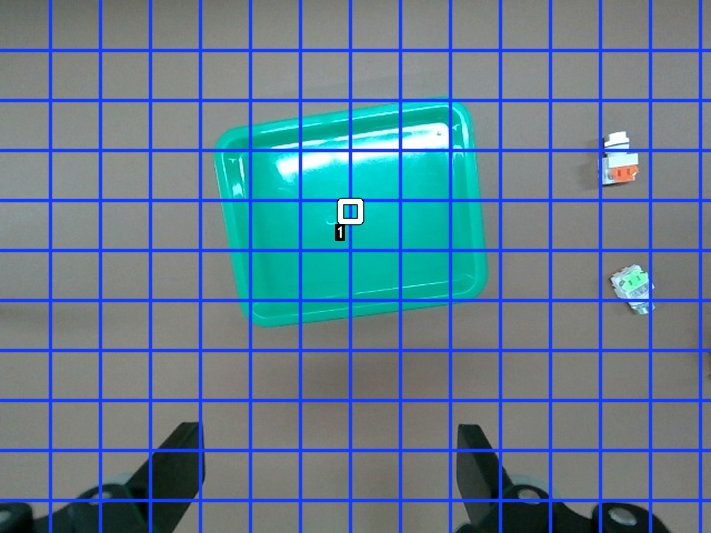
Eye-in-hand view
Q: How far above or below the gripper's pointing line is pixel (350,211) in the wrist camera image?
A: up 106 mm
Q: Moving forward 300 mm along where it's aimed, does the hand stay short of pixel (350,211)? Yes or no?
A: yes
